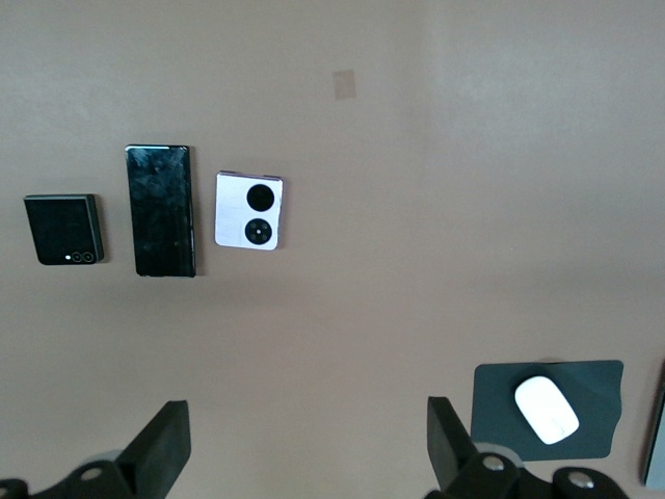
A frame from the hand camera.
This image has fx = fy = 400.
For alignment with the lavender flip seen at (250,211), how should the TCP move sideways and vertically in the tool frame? 90 mm to the left / 85 mm up
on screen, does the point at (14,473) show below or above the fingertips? below
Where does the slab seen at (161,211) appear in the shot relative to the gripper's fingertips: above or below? above
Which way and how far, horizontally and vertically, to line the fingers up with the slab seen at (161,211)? 195 mm to the left / 85 mm up
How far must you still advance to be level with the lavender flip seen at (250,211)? roughly 318 mm
